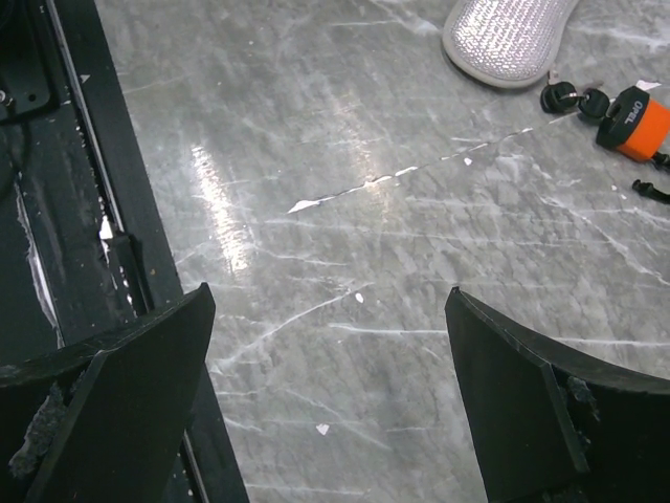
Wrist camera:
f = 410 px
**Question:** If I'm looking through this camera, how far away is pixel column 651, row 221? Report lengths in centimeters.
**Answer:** 33.1cm

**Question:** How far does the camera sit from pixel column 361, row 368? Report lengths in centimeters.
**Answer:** 32.5cm

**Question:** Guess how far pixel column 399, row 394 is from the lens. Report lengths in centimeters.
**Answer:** 32.3cm

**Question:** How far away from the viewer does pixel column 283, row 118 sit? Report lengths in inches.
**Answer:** 13.5in

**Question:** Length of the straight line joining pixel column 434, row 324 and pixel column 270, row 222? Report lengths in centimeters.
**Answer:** 15.5cm

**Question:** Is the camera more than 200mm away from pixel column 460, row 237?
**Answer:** Yes

